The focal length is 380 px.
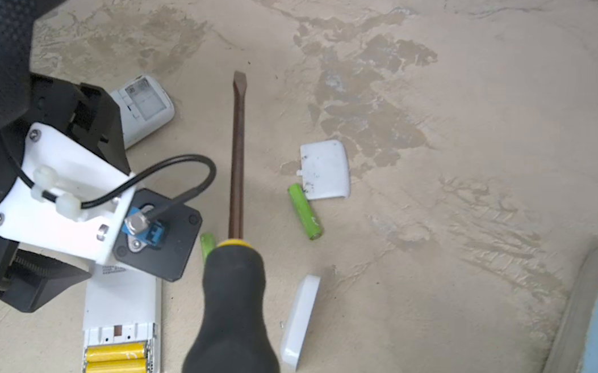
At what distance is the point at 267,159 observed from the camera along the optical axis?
32.4 cm

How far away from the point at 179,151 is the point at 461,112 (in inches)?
9.18

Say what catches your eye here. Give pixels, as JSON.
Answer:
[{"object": "screwdriver handle", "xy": [231, 325]}]

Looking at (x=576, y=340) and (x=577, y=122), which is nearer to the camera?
(x=576, y=340)

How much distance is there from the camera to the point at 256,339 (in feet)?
0.265

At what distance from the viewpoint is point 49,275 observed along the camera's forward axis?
185 millimetres

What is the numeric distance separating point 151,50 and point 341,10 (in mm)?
190

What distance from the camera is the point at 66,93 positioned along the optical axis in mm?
179

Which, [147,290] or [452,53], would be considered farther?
[452,53]

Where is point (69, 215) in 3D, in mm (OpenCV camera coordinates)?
(-91, 10, 138)

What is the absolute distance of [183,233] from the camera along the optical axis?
0.161 m

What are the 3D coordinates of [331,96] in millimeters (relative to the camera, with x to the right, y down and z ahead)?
(24, -72, 357)

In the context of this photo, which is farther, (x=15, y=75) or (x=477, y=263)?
(x=477, y=263)

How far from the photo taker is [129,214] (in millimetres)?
153

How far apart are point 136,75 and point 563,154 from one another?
36.3 cm

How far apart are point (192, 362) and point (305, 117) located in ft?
0.934

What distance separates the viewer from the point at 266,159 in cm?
32.4

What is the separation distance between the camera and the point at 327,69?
1.221 ft
